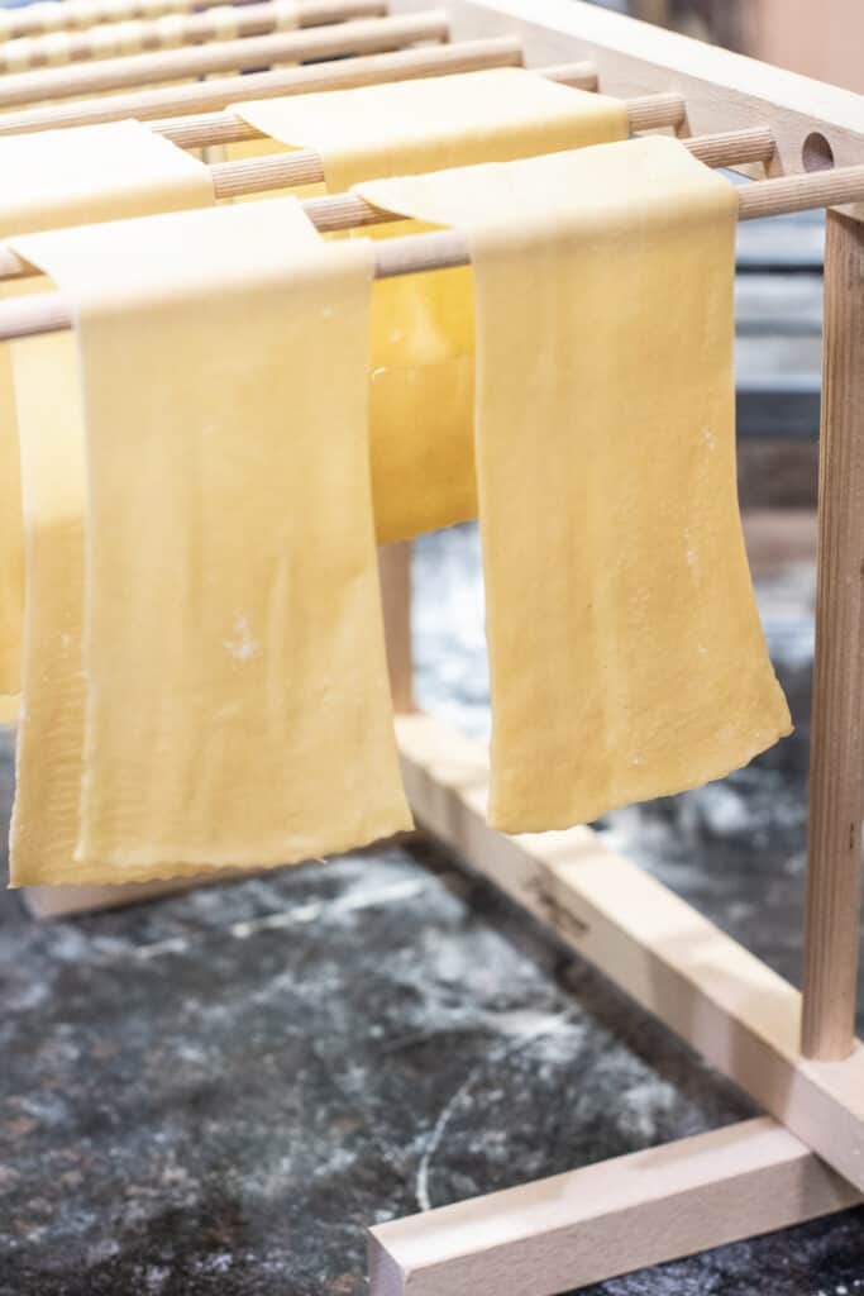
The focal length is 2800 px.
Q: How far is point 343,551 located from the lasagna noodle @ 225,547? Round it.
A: 5cm
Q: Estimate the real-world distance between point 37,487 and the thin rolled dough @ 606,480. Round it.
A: 24cm
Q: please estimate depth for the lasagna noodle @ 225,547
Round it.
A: 111cm
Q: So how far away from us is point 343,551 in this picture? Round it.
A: 113cm
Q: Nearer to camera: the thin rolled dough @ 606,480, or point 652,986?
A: The thin rolled dough @ 606,480
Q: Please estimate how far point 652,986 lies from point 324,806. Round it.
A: 46cm
